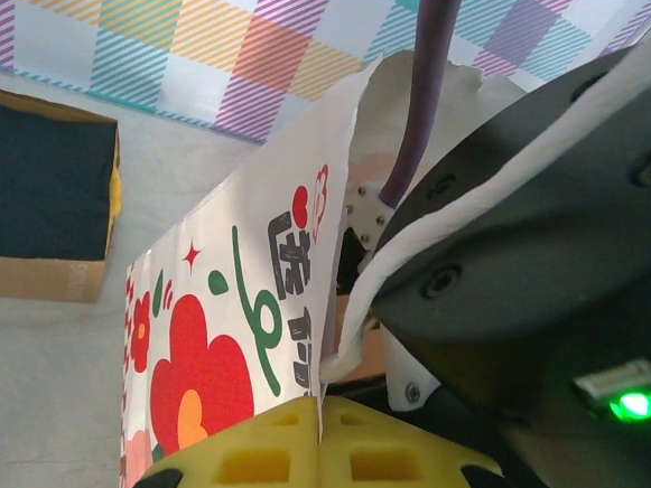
<question>Can you measure the black-topped box at <30, 198> to the surface at <427, 223>? Measure in mm.</question>
<answer>Somewhere around 414 millimetres.</answer>
<question>How much distance lies between the surface at <68, 151> and the surface at <464, 252>, point to point? Measure in mm.</question>
<answer>It's about 470 millimetres.</answer>
<question>how far past the surface at <427, 223> is the black-topped box at <30, 198>, depth-wise
Measure in mm.</question>
<answer>Something like 309 millimetres.</answer>
<question>The surface at <244, 113> or the surface at <466, 152>: which one is farther away from the camera?</question>
<answer>The surface at <244, 113> is further.</answer>
